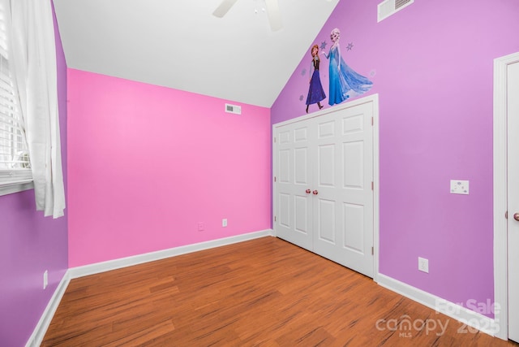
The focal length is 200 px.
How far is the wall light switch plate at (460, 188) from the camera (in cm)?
169.3
